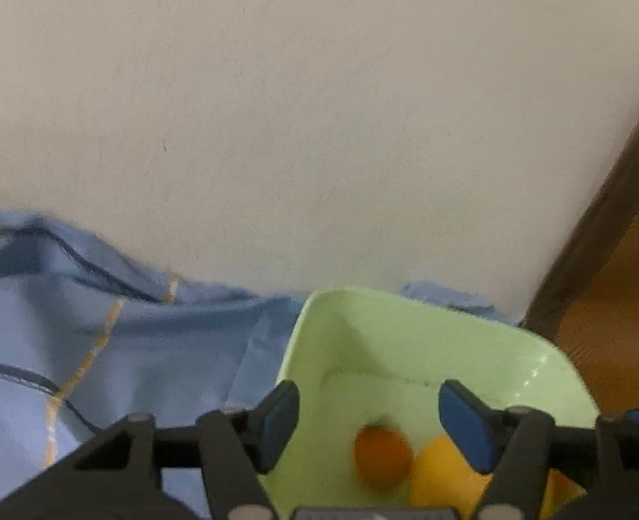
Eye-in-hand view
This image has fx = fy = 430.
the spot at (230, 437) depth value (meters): 0.087
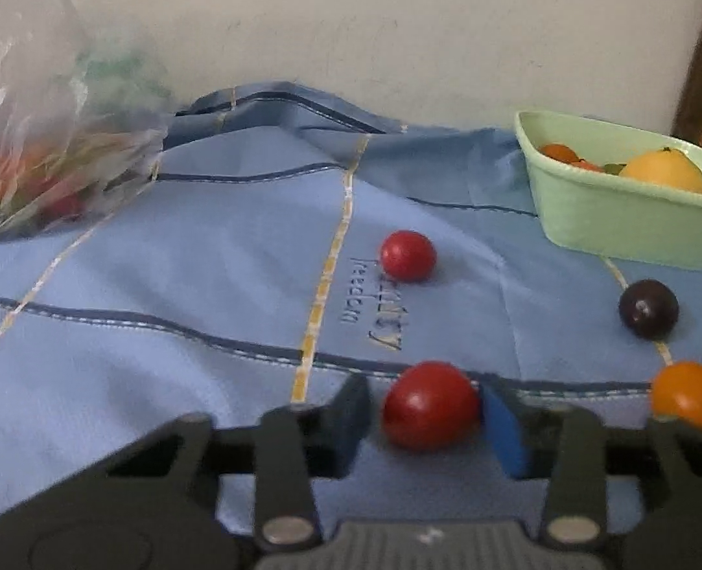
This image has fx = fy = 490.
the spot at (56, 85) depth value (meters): 0.264
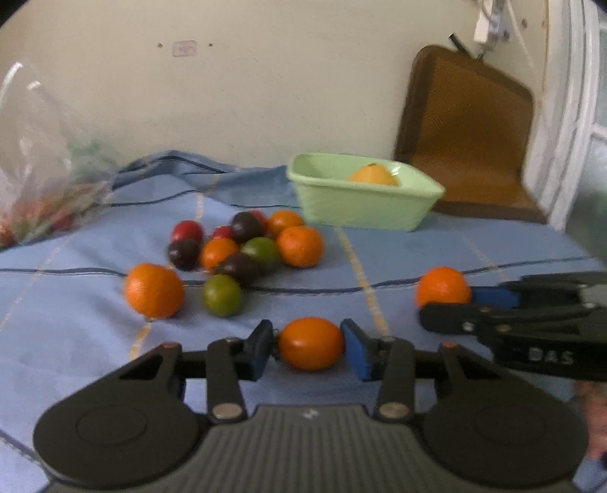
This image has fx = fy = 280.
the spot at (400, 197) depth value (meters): 0.271
